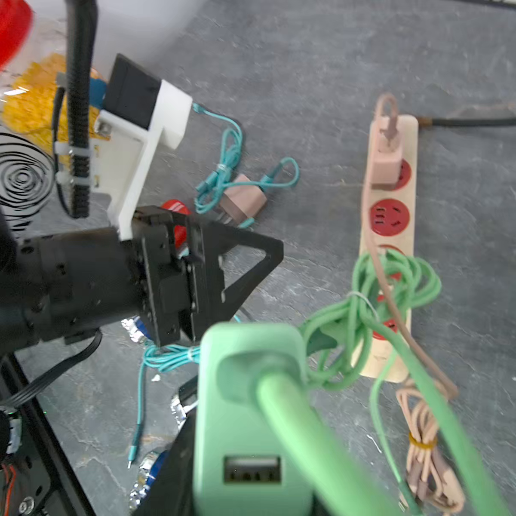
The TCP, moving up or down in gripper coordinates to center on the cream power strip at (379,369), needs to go 99 millimeters down.
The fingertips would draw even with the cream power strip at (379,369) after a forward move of 116 millimeters.
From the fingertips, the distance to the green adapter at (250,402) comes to 36 millimeters.
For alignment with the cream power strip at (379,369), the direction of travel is right.
